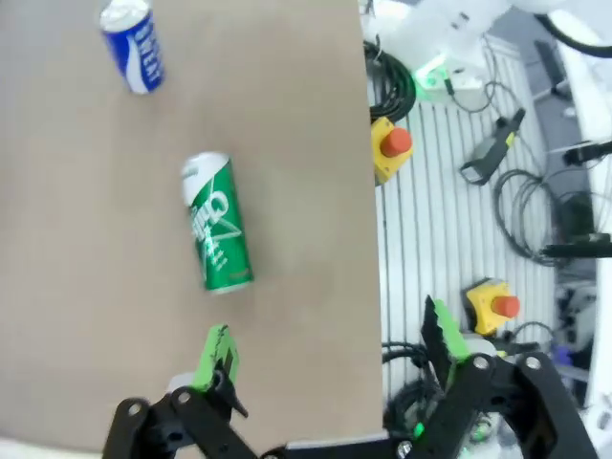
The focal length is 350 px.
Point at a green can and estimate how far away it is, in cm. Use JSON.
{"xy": [218, 238], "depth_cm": 31.8}
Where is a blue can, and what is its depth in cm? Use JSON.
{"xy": [135, 45], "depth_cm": 26.4}
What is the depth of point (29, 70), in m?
0.321
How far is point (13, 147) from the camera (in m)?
0.314
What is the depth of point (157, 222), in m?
0.354
